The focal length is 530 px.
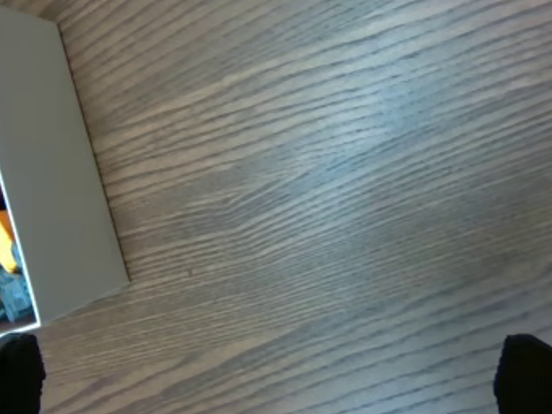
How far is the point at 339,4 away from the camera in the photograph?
30.9cm

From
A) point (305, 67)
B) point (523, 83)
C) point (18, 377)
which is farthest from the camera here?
point (305, 67)

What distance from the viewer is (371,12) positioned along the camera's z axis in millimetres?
304

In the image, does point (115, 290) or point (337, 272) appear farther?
point (115, 290)

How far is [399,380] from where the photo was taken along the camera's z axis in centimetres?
32.6

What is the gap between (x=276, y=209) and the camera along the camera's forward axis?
33.4 cm

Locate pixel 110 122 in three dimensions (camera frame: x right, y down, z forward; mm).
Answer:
(-115, -59, 358)

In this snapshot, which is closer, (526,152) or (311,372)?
(526,152)

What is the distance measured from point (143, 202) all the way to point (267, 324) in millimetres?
117

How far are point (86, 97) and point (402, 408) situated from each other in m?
0.291

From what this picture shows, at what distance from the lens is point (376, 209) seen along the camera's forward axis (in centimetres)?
31.7

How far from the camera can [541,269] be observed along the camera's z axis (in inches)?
11.69

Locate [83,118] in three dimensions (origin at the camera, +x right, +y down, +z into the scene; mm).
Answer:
(-136, -62, 364)

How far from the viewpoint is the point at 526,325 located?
0.303m

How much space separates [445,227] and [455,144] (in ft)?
0.157

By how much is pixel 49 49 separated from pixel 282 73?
0.528ft

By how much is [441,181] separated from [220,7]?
0.572 ft

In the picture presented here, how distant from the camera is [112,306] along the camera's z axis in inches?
14.75

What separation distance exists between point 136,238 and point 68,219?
0.055m

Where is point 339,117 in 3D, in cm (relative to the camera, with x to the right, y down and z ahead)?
(3.8, -5.5, 31.7)

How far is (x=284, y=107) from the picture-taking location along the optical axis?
0.325 meters

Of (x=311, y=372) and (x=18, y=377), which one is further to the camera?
(x=311, y=372)

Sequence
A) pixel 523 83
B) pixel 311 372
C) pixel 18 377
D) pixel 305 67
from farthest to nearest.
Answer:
pixel 311 372
pixel 305 67
pixel 523 83
pixel 18 377
